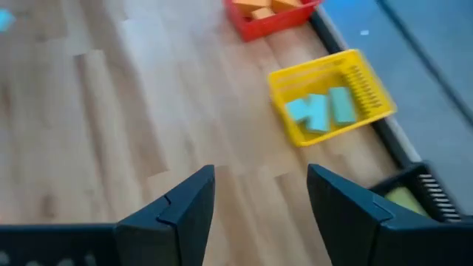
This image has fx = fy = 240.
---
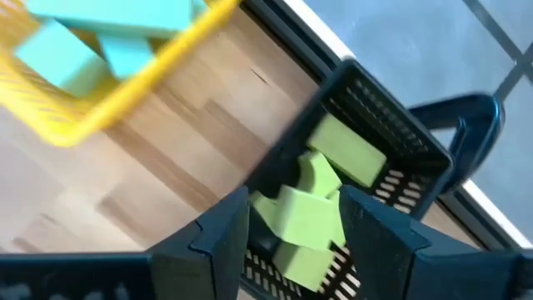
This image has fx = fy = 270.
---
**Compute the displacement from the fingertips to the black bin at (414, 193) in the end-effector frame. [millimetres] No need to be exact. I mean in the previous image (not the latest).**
That's 236 mm right, 144 mm down and 193 mm forward.

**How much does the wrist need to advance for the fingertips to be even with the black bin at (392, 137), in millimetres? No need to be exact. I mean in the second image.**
Looks like 105 mm.

